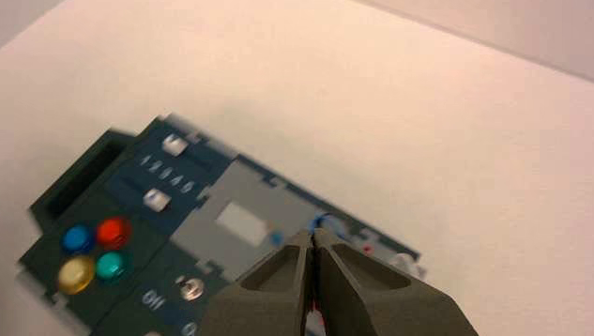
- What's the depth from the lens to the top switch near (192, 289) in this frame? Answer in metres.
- 0.340 m.
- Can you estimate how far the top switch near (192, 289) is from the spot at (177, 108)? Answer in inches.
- 11.7 in.
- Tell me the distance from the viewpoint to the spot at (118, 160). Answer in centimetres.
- 41.4 cm.
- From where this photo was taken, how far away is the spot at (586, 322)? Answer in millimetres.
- 384 mm.
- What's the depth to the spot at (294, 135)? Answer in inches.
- 20.4 in.
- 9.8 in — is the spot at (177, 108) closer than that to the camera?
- Nope.
